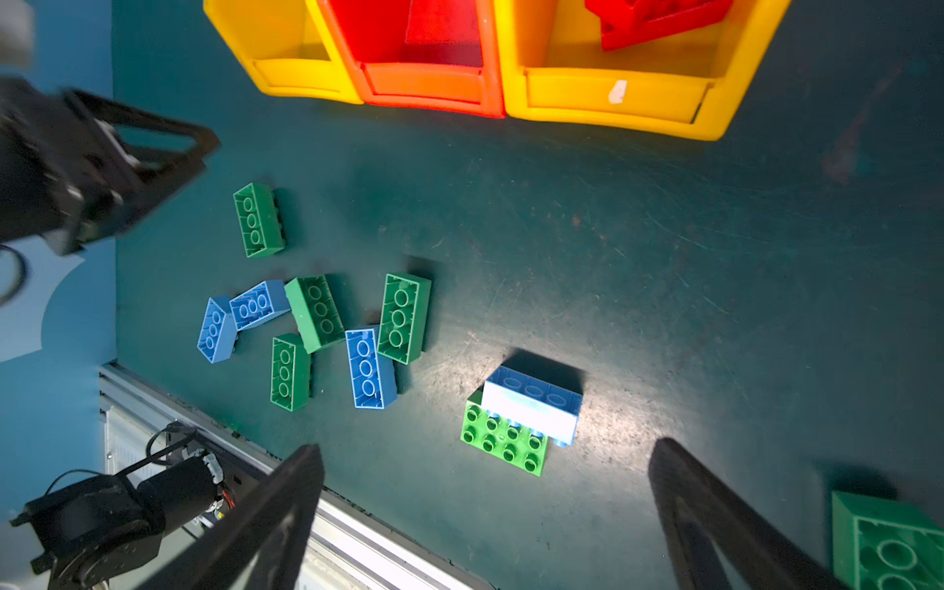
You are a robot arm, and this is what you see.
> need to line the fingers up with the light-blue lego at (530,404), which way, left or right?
right
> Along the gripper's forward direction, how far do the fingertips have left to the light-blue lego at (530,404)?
10 cm
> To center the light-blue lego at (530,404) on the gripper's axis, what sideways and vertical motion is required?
right by 4 cm, then down by 8 cm
